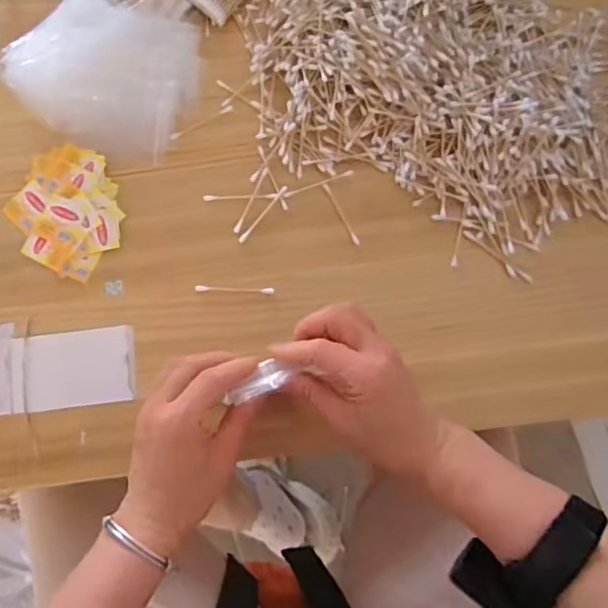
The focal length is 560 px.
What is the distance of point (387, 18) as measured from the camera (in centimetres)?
52.8

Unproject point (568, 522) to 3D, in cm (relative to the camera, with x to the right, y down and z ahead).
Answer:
(14.2, 11.6, 35.7)

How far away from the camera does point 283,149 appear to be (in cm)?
52.3

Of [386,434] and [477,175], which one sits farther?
[477,175]

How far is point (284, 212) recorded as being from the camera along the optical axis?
515 mm

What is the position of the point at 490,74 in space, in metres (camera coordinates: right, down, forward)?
(0.179, -0.224, 0.547)

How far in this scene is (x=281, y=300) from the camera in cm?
50.1

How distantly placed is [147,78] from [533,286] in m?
0.401

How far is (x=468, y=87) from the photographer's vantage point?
1.751 ft

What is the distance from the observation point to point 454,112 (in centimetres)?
53.0

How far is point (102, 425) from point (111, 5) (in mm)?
396

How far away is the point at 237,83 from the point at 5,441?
15.52 inches

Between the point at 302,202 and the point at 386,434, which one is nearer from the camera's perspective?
the point at 386,434

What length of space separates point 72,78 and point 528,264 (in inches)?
17.83

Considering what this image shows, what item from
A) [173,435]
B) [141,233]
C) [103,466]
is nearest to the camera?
[173,435]

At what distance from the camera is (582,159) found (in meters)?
0.542

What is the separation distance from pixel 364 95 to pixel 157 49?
208mm

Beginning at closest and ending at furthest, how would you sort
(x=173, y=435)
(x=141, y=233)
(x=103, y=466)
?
(x=173, y=435) → (x=103, y=466) → (x=141, y=233)

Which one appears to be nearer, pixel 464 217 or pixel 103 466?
pixel 103 466

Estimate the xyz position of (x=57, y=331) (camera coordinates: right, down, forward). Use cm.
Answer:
(-21.6, 2.4, 47.4)

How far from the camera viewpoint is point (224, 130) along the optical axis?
0.528 m

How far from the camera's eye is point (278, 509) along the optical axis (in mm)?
796

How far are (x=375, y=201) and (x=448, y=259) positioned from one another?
0.082m
